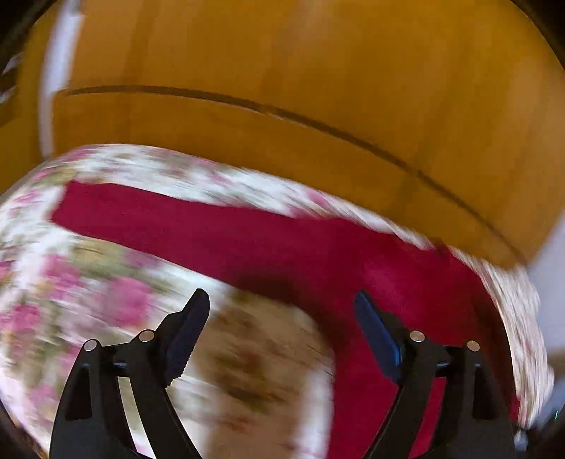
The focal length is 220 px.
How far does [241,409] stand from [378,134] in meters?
0.530

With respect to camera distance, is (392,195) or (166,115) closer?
(166,115)

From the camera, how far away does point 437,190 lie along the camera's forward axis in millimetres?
469

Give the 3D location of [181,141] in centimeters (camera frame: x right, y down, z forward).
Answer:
(-25.0, -23.2, 46.3)

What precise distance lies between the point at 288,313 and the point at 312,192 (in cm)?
30.6

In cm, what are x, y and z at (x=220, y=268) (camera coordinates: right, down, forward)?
(-7.1, 4.1, 24.6)

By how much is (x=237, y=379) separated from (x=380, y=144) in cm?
50.7

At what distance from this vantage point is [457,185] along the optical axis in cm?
44.5

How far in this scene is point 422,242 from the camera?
0.461 meters

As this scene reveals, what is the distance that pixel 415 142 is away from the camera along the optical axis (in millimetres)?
407

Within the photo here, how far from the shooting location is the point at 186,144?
46.7 centimetres

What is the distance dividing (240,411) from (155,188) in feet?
1.092

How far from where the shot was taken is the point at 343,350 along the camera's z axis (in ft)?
0.678

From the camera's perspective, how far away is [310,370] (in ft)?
0.607

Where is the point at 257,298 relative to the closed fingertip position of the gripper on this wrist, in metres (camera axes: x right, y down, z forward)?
(-0.027, 0.037, 0.104)

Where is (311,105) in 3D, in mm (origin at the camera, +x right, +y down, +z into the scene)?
(63, -273, 398)

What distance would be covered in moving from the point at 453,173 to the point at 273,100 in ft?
1.624

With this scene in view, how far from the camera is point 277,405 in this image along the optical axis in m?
0.148

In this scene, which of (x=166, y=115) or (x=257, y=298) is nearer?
(x=257, y=298)

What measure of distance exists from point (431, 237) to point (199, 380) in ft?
2.273

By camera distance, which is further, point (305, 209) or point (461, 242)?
point (461, 242)

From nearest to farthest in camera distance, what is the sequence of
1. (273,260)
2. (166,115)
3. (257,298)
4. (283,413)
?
(283,413) → (257,298) → (273,260) → (166,115)

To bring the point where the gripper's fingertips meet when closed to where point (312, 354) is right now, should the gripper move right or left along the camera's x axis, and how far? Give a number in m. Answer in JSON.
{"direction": "right", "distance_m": 0.033}

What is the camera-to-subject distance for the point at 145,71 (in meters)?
0.337

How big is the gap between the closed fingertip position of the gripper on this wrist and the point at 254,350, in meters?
0.100

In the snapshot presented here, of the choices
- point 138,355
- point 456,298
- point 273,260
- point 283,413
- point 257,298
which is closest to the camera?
point 138,355

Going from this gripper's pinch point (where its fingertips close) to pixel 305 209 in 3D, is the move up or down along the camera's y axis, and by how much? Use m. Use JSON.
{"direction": "up", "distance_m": 0.081}
